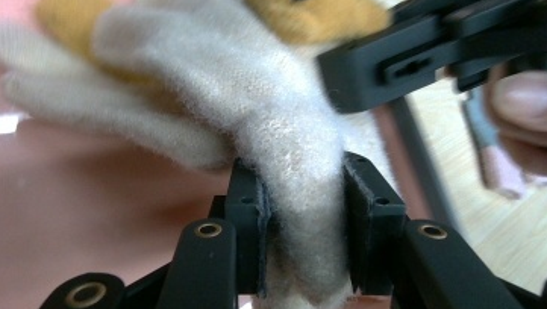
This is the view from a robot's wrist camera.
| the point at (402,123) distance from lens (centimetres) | 17.0 |
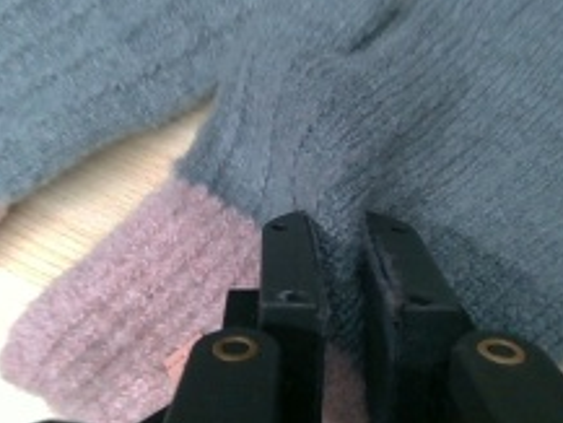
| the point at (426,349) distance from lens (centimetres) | 6.8 |
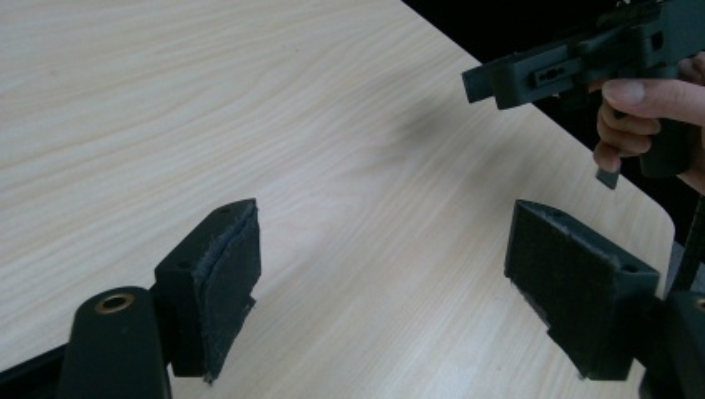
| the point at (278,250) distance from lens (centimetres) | 21.8 |
